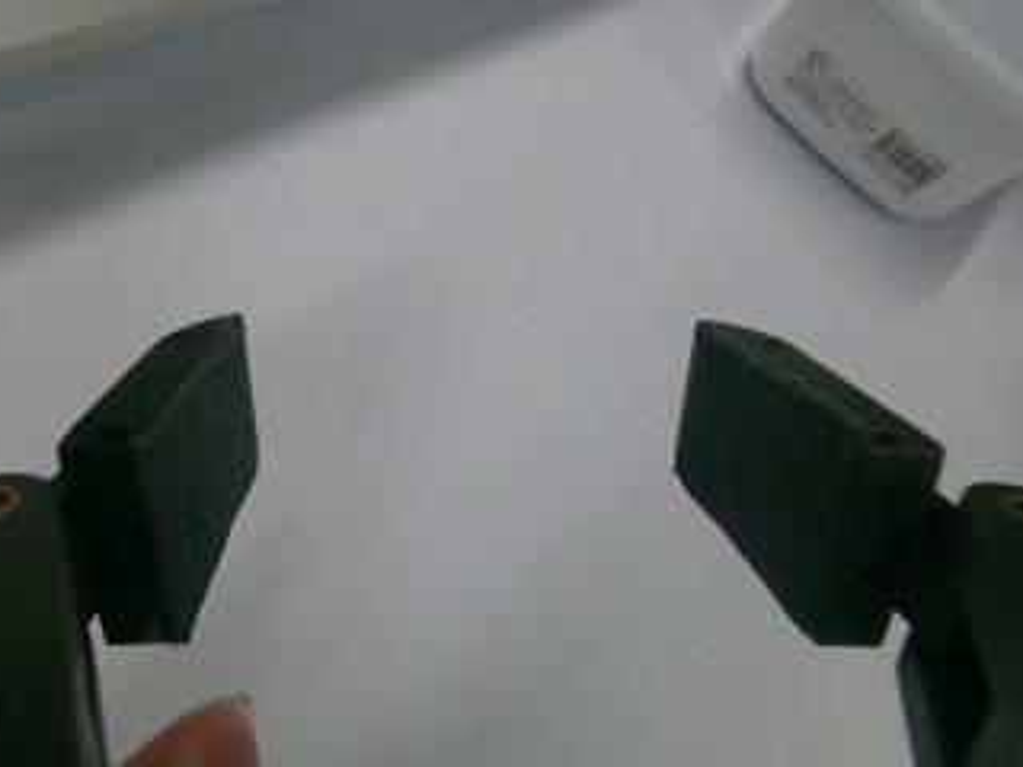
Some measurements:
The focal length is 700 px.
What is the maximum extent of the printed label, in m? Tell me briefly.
0.069 m.

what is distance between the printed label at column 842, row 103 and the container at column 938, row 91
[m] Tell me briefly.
That's roughly 0.031 m.

